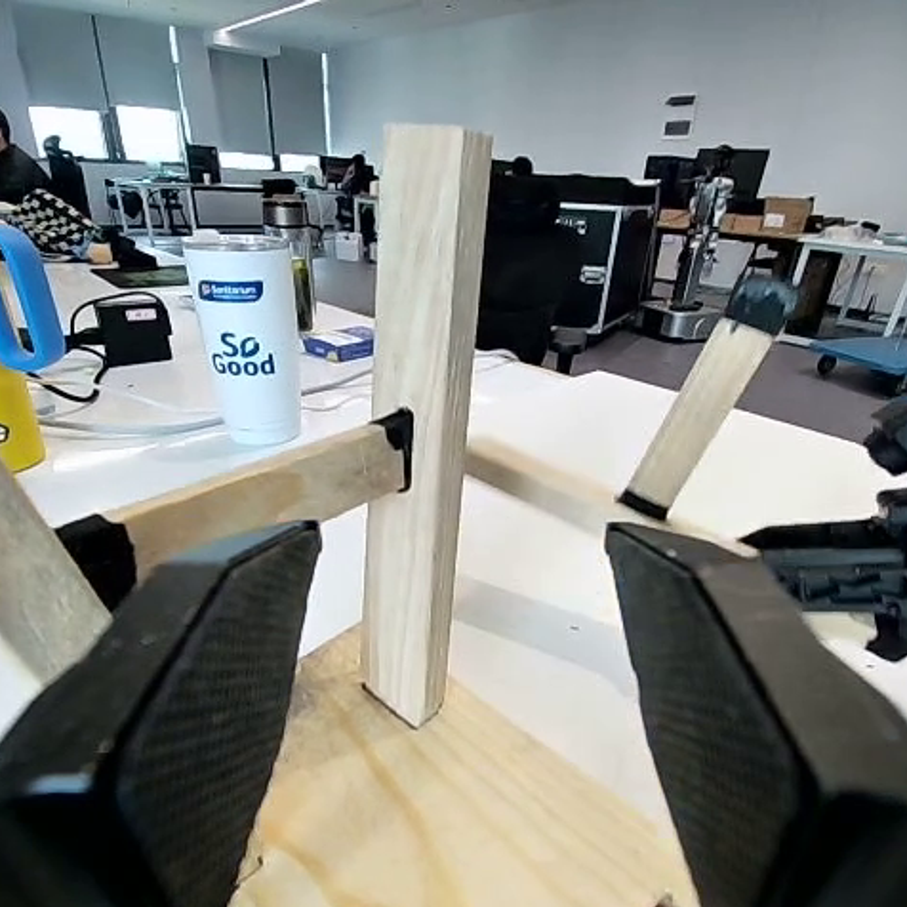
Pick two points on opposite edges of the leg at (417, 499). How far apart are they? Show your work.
Real span ≈ 21.5 cm
Endpoints: (405, 720), (439, 129)
Span in the image = √((439 − 405)² + (720 − 129)²) = 592 px
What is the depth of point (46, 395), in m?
0.603
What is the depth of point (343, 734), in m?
0.230
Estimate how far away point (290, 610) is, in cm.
8.8
